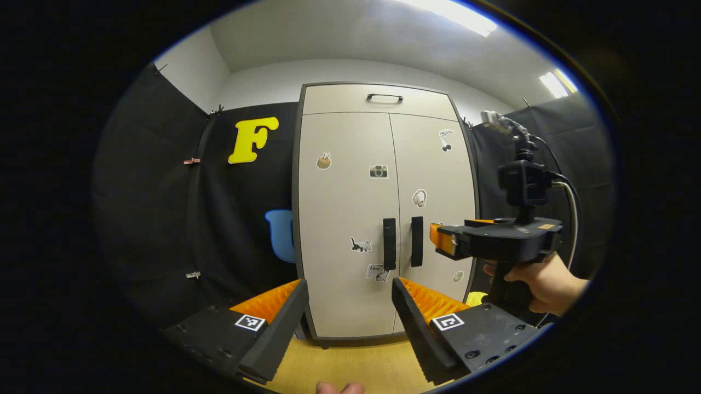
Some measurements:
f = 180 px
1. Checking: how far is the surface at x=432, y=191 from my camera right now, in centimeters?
43.9 cm.
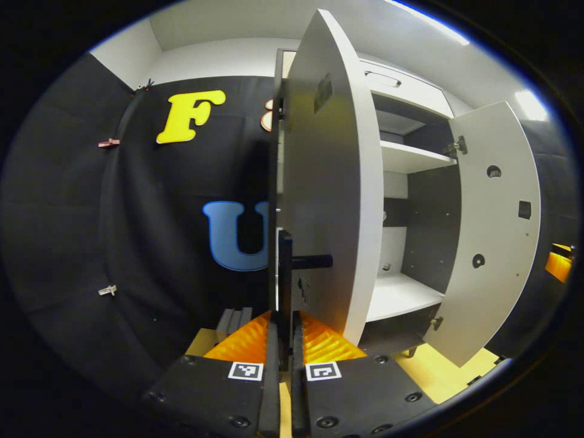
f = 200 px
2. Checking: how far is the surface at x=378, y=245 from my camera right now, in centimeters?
10.9 cm.
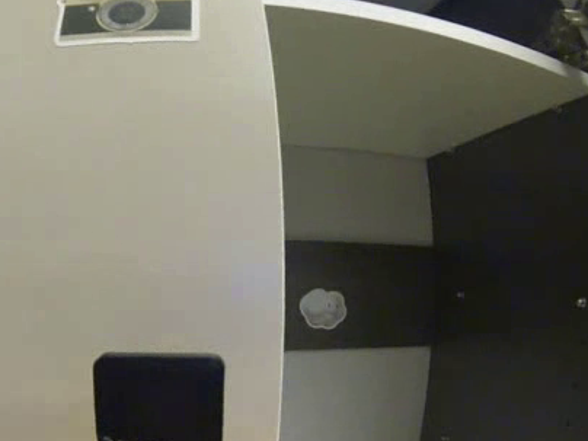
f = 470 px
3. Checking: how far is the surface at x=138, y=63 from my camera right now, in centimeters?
14.5 cm.
